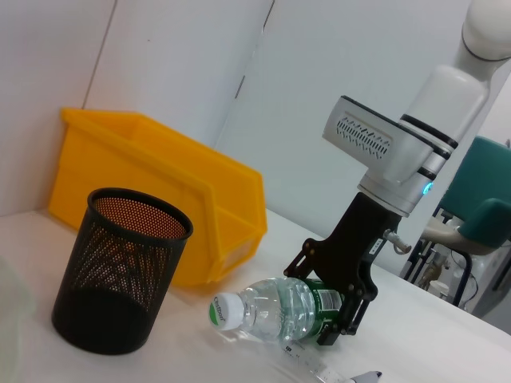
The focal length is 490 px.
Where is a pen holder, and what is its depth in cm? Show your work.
Position in the image: (120, 270)
Edges: (96, 353), (146, 194)
Size in pixels = sqrt((146 - 96)**2 + (353 - 194)**2) = 167 px
Physical size ~ 12.8 cm
Depth = focal length * physical size / size in pixels = 490 * 12.8 / 167 = 37.6 cm
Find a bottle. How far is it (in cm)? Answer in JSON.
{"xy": [275, 309], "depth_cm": 44.3}
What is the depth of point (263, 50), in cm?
87.3
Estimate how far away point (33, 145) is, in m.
0.490
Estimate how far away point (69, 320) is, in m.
0.362
